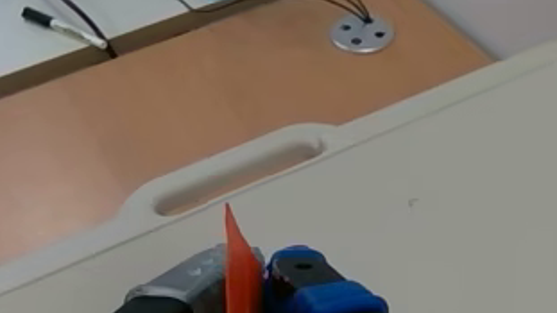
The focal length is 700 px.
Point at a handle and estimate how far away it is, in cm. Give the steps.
Location: (292, 145)
Edge pixels: (121, 217), (333, 127)
Span in pixels = sqrt((333 - 121)**2 + (217 - 127)**2) = 230 px
Real span ~ 13.2 cm
Depth = focal length * real span / span in pixels = 700 * 13.2 / 230 = 40.2 cm
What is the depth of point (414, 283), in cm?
33.7
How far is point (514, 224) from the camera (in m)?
0.36
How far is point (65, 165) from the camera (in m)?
0.71
